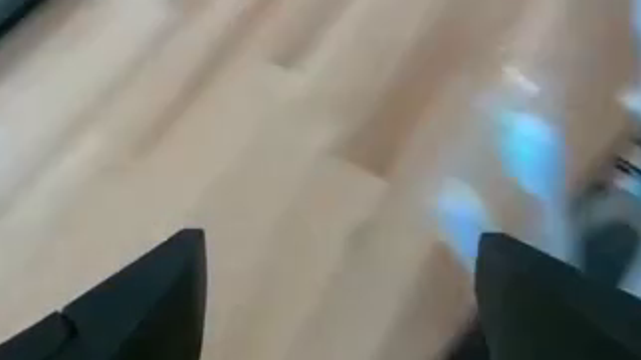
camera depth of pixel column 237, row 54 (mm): 450
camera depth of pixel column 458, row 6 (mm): 496
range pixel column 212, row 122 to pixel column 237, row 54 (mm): 62
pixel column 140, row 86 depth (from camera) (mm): 428
